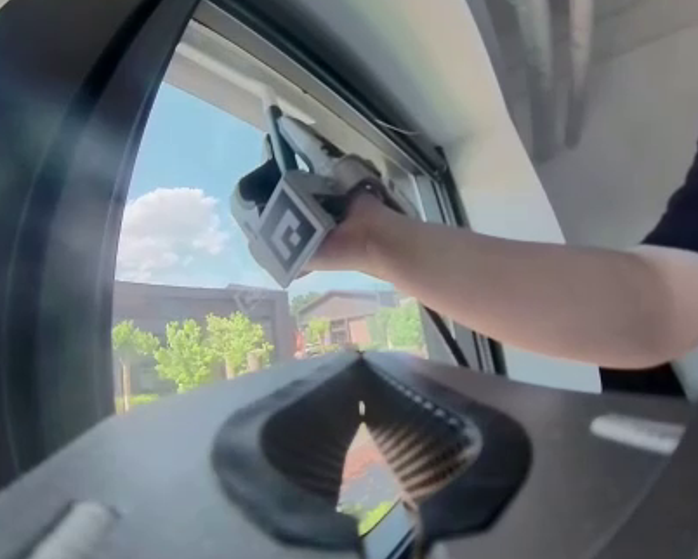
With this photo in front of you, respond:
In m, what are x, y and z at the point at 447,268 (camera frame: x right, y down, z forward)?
(0.068, -0.007, 0.179)

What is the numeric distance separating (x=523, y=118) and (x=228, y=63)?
126.3 cm

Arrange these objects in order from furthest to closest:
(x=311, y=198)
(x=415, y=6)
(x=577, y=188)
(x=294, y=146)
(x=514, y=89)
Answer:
1. (x=577, y=188)
2. (x=514, y=89)
3. (x=415, y=6)
4. (x=294, y=146)
5. (x=311, y=198)

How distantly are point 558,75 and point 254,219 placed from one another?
4.188ft

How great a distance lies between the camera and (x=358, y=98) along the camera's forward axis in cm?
41.7

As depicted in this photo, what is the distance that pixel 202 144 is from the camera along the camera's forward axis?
338 mm

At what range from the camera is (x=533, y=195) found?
63.9 centimetres

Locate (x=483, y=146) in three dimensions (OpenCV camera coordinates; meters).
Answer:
(0.439, -0.412, 0.718)

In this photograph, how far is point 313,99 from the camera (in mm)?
425

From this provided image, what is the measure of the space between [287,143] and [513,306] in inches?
9.68

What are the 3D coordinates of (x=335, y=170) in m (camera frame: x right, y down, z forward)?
(-0.010, -0.082, 0.187)

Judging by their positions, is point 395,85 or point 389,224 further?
point 395,85

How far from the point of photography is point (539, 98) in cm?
80.9

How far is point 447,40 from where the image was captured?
39.5 cm

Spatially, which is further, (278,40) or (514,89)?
(514,89)

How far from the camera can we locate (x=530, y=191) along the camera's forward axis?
64.5cm

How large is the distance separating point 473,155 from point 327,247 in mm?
780

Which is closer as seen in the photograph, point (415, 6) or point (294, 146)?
point (294, 146)

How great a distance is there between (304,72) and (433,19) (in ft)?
0.965

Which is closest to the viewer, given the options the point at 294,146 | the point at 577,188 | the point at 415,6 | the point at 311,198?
the point at 311,198

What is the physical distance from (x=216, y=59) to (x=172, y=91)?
8.7 centimetres

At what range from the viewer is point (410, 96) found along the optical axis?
0.558 m

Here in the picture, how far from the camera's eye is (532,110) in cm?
88.3
